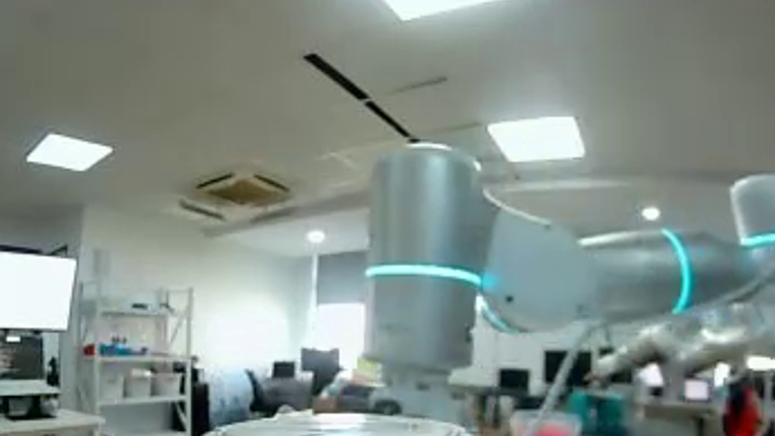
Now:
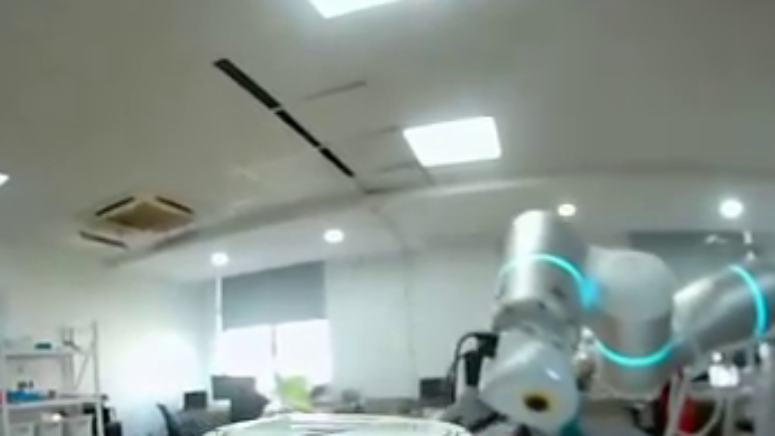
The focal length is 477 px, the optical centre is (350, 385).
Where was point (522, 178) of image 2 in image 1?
[605, 177]
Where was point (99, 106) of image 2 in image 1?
[198, 92]
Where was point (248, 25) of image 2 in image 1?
[332, 25]
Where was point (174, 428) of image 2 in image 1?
[259, 394]
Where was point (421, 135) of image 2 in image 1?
[505, 131]
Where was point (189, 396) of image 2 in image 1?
[278, 365]
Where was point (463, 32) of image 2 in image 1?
[535, 34]
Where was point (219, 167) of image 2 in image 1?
[313, 151]
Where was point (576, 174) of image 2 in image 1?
[654, 175]
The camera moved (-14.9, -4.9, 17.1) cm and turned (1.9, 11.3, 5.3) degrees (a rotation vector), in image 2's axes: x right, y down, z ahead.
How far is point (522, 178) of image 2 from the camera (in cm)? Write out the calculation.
Match in image 1: (605, 177)
Lens distortion: too large to triangulate
Estimated depth ≈ 344.1 cm
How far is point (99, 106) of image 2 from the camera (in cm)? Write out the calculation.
Match in image 1: (198, 92)
Lens distortion: too large to triangulate
Estimated depth ≈ 204.3 cm
